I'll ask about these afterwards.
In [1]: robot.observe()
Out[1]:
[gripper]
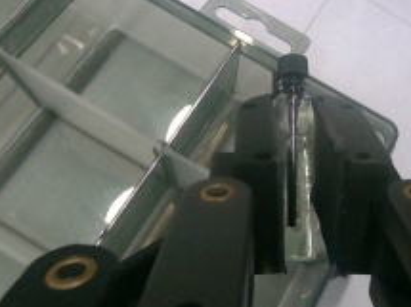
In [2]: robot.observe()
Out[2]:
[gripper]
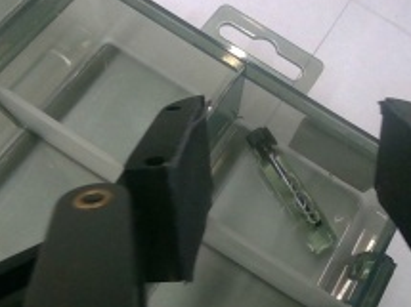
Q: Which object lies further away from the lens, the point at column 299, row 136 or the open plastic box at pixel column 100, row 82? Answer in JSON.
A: {"estimate": "open plastic box at pixel column 100, row 82"}
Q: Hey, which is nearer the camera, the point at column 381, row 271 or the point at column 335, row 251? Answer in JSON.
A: {"estimate": "point at column 381, row 271"}
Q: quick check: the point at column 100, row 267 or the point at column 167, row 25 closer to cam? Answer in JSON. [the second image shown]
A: {"estimate": "point at column 100, row 267"}
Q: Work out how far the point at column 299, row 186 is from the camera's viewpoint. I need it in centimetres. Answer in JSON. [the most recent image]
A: {"estimate_cm": 15.8}
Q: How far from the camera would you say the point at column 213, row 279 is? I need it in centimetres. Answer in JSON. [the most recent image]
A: {"estimate_cm": 14.8}
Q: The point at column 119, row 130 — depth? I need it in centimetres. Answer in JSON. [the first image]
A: {"estimate_cm": 14.3}
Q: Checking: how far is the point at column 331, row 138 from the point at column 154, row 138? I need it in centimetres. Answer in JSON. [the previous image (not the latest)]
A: {"estimate_cm": 10.0}
